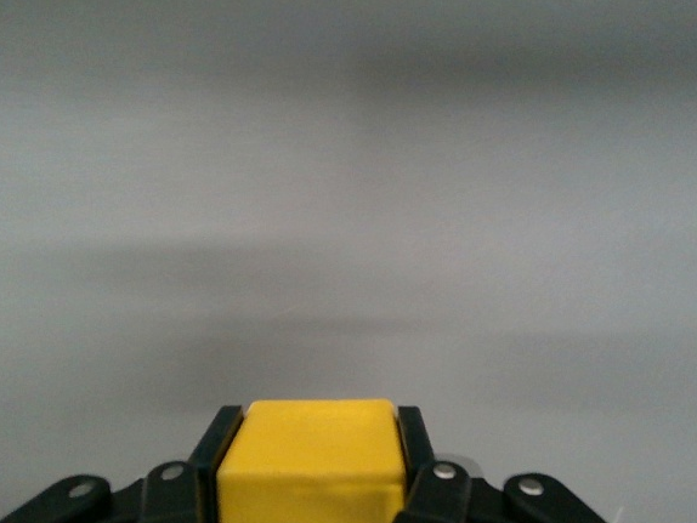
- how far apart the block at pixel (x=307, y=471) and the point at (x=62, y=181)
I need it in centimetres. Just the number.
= 28.4
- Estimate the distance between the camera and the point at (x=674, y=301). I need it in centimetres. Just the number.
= 31.4
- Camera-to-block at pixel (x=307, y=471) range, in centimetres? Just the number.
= 11.5
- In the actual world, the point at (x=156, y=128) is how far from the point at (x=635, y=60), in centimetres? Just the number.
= 29.9
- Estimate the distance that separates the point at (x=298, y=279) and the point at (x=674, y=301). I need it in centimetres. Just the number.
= 25.2
